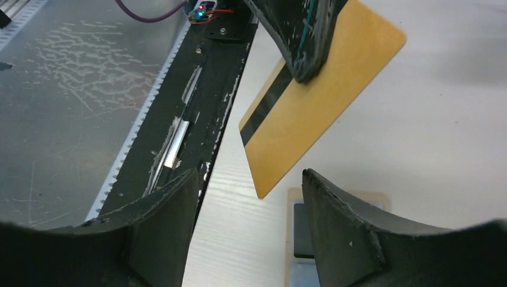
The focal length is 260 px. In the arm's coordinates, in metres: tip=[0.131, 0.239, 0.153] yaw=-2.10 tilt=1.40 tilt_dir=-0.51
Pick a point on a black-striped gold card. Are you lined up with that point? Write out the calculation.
Black-striped gold card: pixel (295, 110)
Spot straight below the gripper: (249, 173)
Error right in the image ≈ 0.024 m
Error up in the image ≈ 0.006 m
Image right, in the arm's axes = (cos(yaw), sin(yaw)) = (cos(-2.10), sin(-2.10)) = (-0.505, -0.863)
Image up, in the arm's axes = (-sin(yaw), cos(yaw)) = (0.863, -0.505)
Move = error right × image right + error up × image up = 0.024 × (-0.505, -0.863) + 0.006 × (0.863, -0.505) = (-0.007, -0.024) m
Goal = tip + move = (0.131, 0.239) + (-0.007, -0.024) = (0.124, 0.215) m
Length of the move = √((-0.007)² + (-0.024)²) = 0.025 m
Lined up (within 0.02 m)? 0.025 ≥ 0.02, so no
